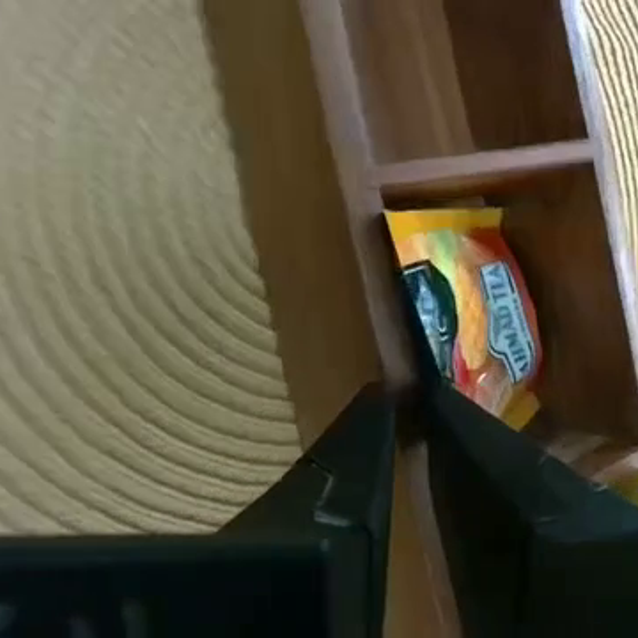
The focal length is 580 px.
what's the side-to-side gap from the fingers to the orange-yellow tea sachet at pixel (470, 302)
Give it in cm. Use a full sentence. Laterally, the orange-yellow tea sachet at pixel (470, 302) lies away from the gripper tips by 1.4 cm right.
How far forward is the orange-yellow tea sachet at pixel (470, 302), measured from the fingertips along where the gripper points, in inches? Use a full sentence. Only counting the approach direction, the orange-yellow tea sachet at pixel (470, 302) is forward of the fingertip plane by 1.4 in.
